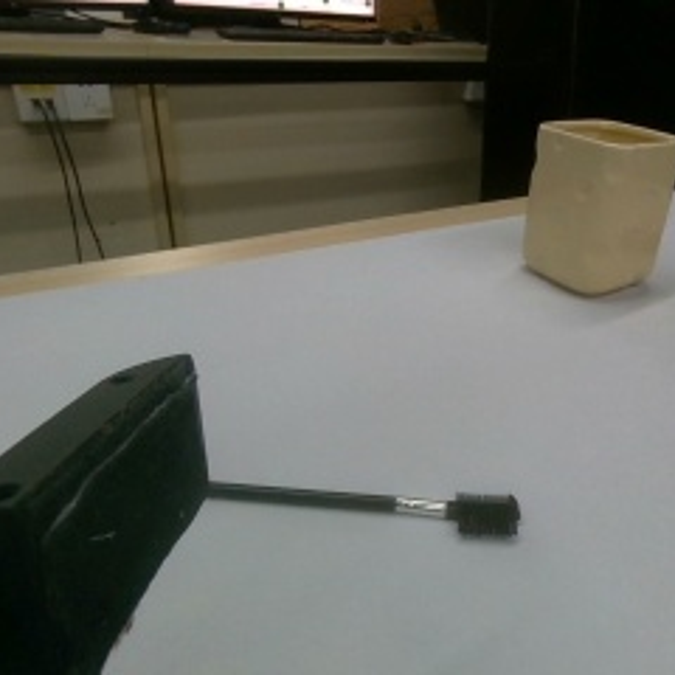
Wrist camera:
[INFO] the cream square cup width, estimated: 9.8 cm
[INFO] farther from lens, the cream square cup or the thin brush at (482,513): the cream square cup
